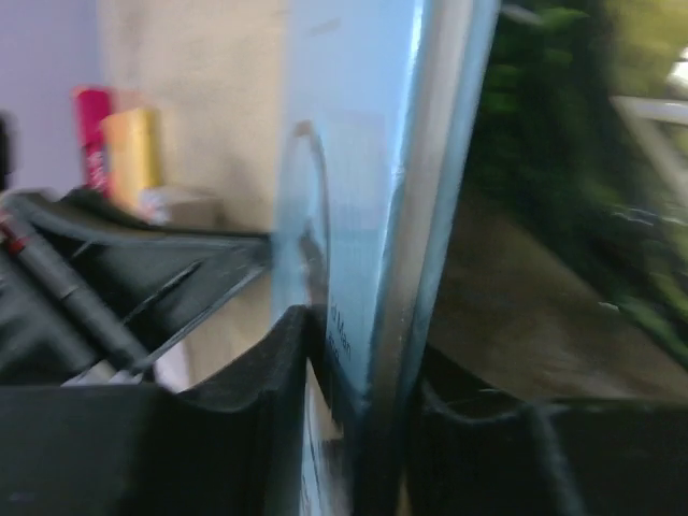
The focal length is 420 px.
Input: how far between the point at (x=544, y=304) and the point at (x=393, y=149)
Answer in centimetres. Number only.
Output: 7.4
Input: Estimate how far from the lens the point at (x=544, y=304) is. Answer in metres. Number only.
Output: 0.120
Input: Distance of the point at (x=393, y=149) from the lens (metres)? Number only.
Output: 0.073
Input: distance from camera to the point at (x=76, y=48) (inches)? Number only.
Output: 19.6
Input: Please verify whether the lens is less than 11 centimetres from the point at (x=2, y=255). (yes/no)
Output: no
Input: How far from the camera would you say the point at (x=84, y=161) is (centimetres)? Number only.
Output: 48.3
